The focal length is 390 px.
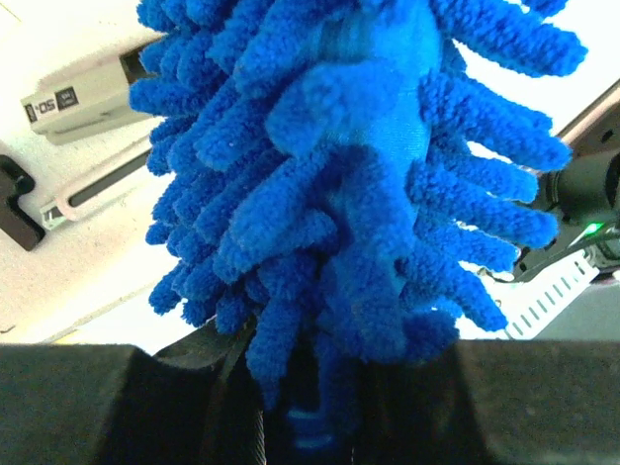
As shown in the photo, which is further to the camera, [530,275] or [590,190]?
[530,275]

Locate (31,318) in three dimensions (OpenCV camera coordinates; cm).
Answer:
(-22.5, 6.9, 31.1)

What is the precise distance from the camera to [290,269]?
2.80 inches

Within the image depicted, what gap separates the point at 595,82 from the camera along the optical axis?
37.4 cm

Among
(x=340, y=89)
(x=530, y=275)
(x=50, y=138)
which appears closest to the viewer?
(x=340, y=89)

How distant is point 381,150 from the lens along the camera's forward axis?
0.214ft

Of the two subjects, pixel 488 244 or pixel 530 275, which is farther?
pixel 530 275

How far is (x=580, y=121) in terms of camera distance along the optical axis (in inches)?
14.55

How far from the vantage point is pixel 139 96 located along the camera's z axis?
0.090 meters

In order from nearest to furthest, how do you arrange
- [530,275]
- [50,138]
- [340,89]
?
[340,89], [50,138], [530,275]

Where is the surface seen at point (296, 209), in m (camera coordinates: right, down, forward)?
(-0.002, -0.004, 0.066)

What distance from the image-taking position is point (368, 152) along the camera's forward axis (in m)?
0.064

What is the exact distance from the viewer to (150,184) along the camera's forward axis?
31.9cm

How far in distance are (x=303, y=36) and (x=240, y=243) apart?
35mm

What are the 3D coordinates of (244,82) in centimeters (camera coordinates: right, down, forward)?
(-1.1, -2.5, 6.4)

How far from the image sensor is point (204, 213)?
0.255 ft

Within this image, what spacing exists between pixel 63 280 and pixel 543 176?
1.406 feet

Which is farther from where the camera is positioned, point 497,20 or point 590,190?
point 590,190

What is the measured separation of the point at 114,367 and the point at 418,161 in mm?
58

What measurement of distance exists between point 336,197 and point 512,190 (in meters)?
0.034

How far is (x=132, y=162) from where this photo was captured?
1.006 ft

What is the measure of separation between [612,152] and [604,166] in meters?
0.016

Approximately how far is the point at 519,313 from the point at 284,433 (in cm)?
35.9
